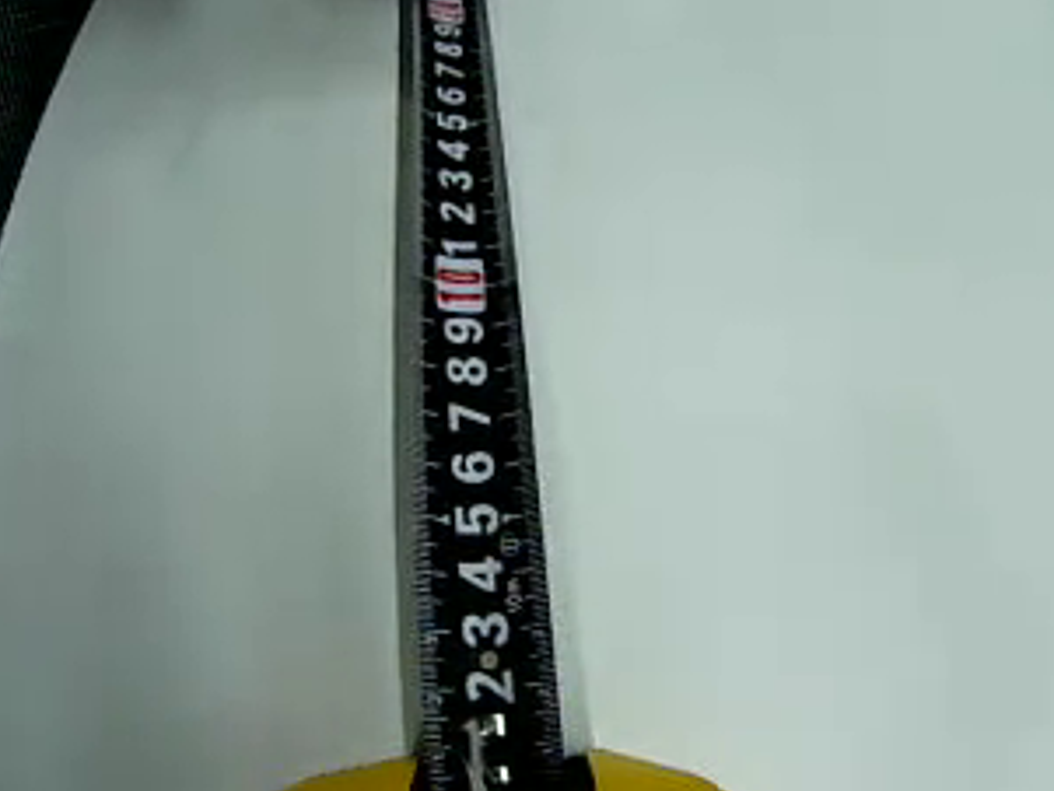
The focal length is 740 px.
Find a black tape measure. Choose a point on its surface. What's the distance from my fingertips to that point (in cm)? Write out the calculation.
Where the fingertips would meet: at (523, 730), depth: about 12.5 cm
Black tape measure: at (488, 719), depth: about 11.1 cm
Forward = object depth - fingertip depth = 11.1 - 12.5 = -1.4 cm
Right of the fingertips: about -0.6 cm
Down from the fingertips: about -0.9 cm
Total distance = sqrt(forward^2 + right^2 + down^2) = sqrt((-1.4)^2 + (-0.6)^2 + (-0.9)^2) = 1.8 cm
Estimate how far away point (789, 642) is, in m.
0.134
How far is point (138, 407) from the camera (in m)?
0.154
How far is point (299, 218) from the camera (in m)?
0.173
